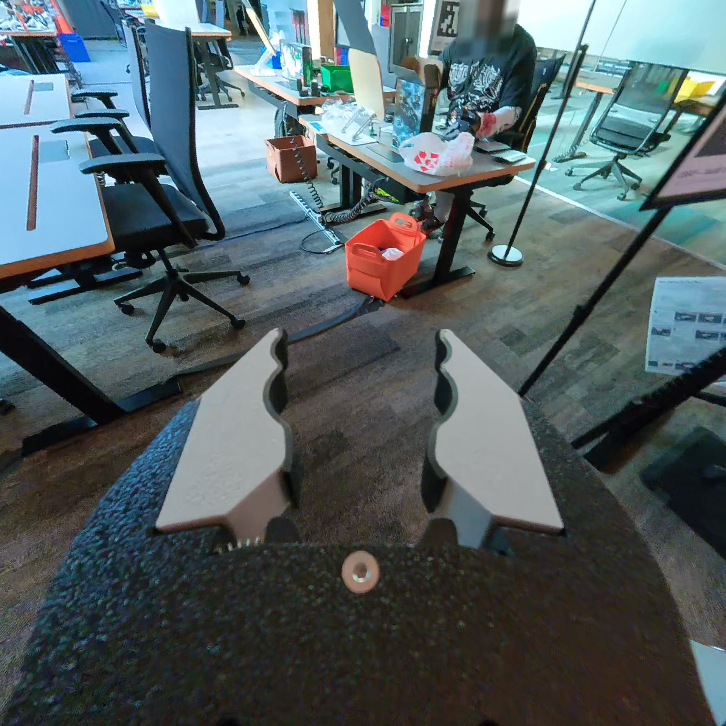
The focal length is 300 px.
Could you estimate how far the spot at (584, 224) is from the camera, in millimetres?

2568 millimetres.

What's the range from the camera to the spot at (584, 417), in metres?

1.368 metres.

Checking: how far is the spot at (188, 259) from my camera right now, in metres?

2.027 metres.

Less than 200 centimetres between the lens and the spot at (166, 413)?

Yes.

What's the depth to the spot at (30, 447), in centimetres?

117.0 centimetres.

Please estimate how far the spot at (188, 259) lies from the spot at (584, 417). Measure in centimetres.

244.2 centimetres.

